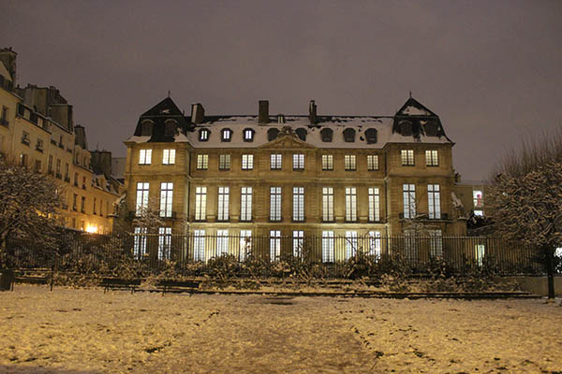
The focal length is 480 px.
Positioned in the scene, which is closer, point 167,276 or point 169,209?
point 167,276

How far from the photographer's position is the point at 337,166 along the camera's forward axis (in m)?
38.7

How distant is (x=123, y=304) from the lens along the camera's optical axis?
13.2 meters

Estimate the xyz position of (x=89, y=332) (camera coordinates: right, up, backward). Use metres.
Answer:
(-3.44, -2.62, -8.54)

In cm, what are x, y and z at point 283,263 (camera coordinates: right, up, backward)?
(10, -317, -1975)

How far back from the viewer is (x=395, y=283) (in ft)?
59.7

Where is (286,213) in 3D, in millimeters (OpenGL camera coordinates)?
(405, -2099, -37375)

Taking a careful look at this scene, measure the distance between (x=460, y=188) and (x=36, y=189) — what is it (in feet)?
198

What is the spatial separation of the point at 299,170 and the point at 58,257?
845 inches

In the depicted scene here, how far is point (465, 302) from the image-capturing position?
15773 mm

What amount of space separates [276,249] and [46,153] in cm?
2140

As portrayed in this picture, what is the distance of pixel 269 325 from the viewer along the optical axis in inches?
400

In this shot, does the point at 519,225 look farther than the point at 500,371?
Yes

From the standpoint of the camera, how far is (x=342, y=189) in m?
38.3

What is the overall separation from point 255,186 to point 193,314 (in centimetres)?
2712

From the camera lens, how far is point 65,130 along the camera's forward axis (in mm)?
43719

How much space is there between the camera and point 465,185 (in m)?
68.5

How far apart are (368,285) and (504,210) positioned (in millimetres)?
5975

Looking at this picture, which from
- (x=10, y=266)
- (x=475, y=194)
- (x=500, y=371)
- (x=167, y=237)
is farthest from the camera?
(x=475, y=194)

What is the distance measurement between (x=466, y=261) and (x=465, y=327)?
10804 millimetres

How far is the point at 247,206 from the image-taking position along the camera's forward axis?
38250 millimetres

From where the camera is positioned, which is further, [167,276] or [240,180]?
[240,180]

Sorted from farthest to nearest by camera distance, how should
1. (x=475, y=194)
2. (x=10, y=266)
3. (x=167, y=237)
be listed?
(x=475, y=194) → (x=167, y=237) → (x=10, y=266)
